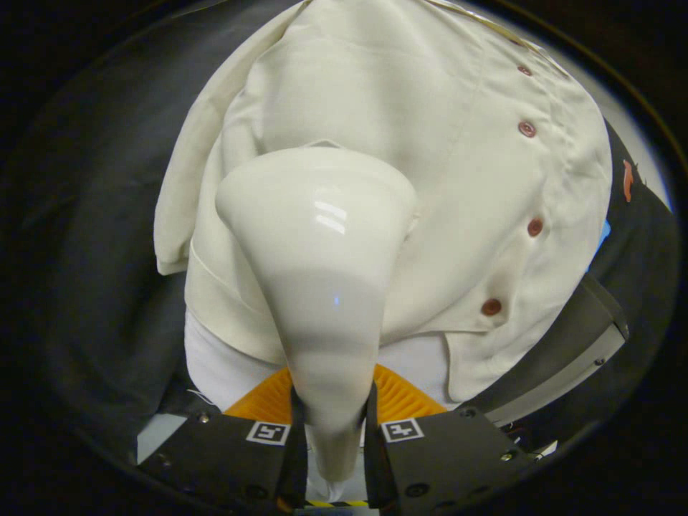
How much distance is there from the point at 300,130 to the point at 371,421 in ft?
0.572

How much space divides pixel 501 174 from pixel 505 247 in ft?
0.195

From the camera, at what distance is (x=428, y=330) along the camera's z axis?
14.8 centimetres

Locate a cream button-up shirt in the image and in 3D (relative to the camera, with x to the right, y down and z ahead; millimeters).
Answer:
(447, 143), at (66, -84, 119)

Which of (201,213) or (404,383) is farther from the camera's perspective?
(201,213)

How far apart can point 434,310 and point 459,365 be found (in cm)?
8.2

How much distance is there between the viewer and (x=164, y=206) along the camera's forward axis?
0.155m

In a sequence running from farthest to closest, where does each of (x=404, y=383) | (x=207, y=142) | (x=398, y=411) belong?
1. (x=207, y=142)
2. (x=404, y=383)
3. (x=398, y=411)

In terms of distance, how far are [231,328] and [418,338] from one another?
142 millimetres

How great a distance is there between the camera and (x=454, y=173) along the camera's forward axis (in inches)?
4.83

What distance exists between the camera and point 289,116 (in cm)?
11.3

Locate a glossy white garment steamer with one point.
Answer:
[319, 265]

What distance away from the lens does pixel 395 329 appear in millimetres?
136

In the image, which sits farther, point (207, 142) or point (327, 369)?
point (207, 142)

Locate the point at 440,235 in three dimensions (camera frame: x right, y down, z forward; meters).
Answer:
(0.058, -0.016, 0.129)

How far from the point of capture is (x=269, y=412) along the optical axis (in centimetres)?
7.4

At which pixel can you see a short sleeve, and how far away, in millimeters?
(178, 216), 161 millimeters

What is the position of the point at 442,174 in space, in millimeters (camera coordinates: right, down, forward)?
(60, -59, 124)

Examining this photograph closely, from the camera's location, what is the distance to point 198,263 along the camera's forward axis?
0.148 m

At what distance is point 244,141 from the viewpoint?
0.123 meters
